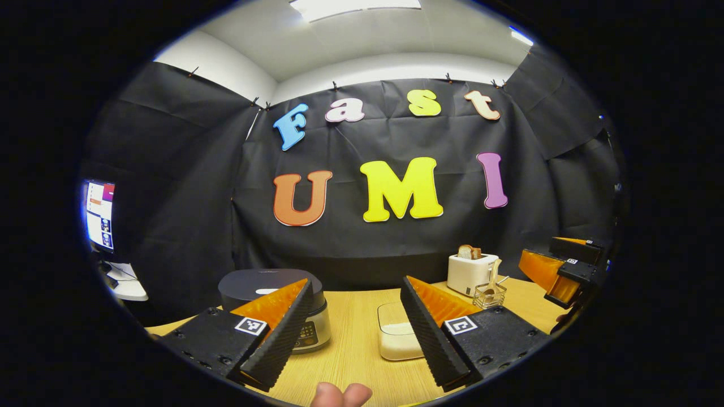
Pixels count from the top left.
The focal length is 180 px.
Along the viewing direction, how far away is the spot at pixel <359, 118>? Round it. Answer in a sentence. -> The distance between the lens and the spot at pixel <359, 118> is 82 centimetres.
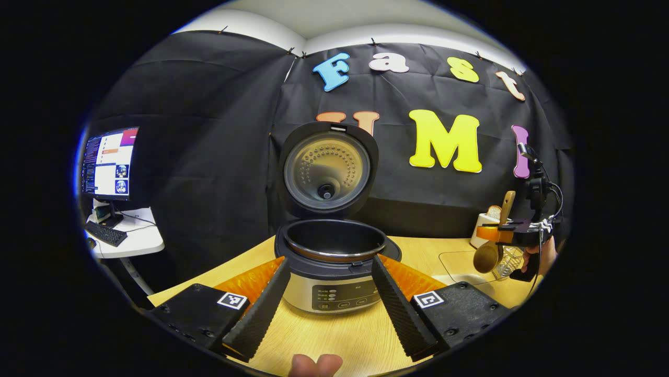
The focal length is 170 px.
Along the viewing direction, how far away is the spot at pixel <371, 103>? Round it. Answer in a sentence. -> The distance between the lens and the spot at pixel <371, 103> is 70 centimetres.
